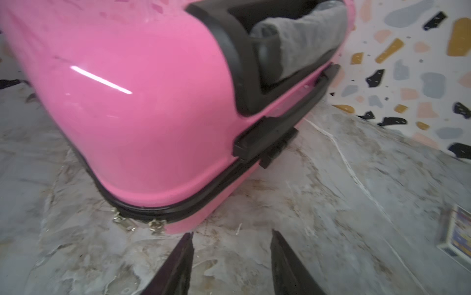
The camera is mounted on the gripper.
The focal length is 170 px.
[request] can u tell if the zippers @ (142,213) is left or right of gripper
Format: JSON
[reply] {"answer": "left"}
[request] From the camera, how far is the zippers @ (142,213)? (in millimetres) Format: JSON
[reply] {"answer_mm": 136}
